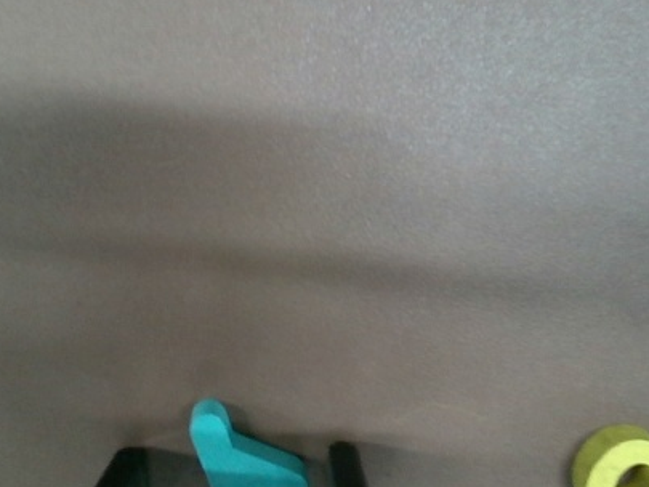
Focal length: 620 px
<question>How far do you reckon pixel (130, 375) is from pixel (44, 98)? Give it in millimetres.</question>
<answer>66</answer>
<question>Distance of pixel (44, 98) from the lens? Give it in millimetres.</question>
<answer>128</answer>
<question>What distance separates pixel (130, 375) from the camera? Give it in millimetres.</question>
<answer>144</answer>
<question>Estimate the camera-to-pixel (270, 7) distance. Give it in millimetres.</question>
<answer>130</answer>
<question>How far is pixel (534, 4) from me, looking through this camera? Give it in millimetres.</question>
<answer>136</answer>
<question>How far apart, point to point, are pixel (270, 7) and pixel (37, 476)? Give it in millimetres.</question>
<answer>124</answer>
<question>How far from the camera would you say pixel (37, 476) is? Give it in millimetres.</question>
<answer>147</answer>
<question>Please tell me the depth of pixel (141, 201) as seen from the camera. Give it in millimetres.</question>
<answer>135</answer>
